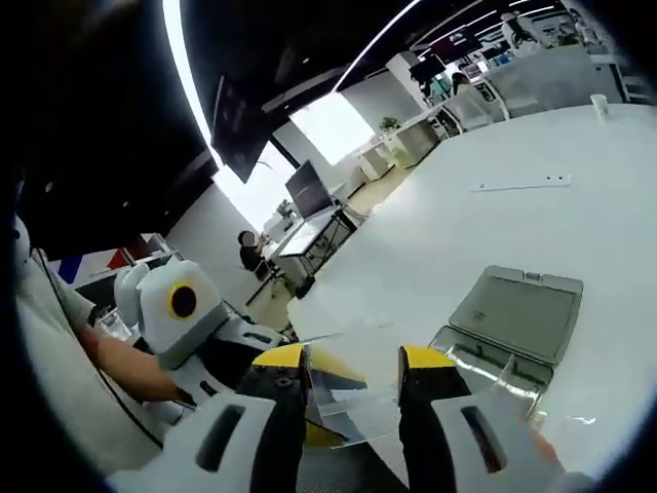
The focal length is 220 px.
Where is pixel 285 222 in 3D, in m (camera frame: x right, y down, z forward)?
(-0.779, -0.370, 2.789)

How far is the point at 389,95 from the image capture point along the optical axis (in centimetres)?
440.8

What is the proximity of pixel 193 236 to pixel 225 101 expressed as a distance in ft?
12.99

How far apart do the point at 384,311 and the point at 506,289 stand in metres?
0.24

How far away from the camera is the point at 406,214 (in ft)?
2.25

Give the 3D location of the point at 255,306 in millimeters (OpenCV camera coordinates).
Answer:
(-1739, 1101, 3850)

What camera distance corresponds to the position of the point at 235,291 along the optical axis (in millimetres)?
3968

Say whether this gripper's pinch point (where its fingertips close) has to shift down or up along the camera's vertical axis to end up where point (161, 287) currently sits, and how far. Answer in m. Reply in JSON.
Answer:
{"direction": "up", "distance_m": 0.031}

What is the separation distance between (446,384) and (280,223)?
2.85 meters

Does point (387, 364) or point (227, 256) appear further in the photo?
point (227, 256)

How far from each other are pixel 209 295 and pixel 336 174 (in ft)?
15.24

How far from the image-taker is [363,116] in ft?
14.43

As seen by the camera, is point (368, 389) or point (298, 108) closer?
point (368, 389)

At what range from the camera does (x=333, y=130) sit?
4.30 m

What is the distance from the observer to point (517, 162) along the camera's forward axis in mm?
418

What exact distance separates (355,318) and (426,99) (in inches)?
178.83

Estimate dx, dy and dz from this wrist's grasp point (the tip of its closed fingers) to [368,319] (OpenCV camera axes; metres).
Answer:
(0.038, 0.090, 0.303)

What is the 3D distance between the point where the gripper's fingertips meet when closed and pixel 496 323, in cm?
20.0

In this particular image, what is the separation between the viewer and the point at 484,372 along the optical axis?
19.1 centimetres

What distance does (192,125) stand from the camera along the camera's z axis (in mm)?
2194

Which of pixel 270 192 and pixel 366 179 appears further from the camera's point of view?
pixel 366 179

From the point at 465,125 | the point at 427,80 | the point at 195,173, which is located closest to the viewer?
the point at 465,125

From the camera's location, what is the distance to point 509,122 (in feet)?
2.02

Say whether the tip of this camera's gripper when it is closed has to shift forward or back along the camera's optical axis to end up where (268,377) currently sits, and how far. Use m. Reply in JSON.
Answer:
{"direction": "back", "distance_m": 0.058}

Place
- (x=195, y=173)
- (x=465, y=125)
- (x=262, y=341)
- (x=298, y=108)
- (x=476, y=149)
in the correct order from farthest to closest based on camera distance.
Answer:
1. (x=298, y=108)
2. (x=195, y=173)
3. (x=465, y=125)
4. (x=476, y=149)
5. (x=262, y=341)

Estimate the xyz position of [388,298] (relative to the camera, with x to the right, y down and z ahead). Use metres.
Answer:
(0.093, 0.101, 0.439)

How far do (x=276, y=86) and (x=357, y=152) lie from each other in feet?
7.57
